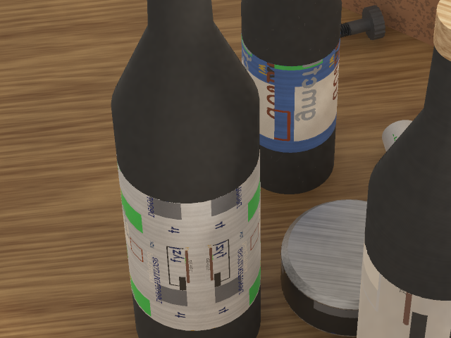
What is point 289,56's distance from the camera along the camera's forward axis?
2.817ft

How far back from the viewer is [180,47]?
696 mm

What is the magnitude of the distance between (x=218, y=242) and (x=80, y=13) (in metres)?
0.35

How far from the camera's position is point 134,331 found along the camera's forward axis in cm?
87.8

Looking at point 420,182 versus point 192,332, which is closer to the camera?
point 420,182

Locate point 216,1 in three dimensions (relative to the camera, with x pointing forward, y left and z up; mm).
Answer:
(1079, 7, 124)

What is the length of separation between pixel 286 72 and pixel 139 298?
0.527ft

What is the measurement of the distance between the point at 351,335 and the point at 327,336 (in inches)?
0.62

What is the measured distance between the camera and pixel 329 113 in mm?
911

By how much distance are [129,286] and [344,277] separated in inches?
5.39

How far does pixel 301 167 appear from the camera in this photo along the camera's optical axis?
0.93m

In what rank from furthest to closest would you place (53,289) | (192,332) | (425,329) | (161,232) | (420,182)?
(53,289) > (192,332) > (161,232) > (425,329) > (420,182)

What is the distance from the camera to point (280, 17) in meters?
0.84

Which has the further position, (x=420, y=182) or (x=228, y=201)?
(x=228, y=201)

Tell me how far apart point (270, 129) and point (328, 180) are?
0.231 ft

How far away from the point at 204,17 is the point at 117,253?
0.27 meters

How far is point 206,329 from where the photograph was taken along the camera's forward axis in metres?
0.83

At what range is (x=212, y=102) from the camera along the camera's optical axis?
2.338ft

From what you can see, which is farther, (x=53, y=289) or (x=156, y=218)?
(x=53, y=289)

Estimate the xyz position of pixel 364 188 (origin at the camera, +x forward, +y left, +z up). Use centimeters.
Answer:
(95.1, -9.1, -1.3)

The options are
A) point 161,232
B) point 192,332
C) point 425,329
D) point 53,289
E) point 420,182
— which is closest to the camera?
point 420,182

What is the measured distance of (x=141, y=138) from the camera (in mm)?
723

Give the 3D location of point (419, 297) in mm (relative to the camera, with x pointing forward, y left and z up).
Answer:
(704, -94, -62)
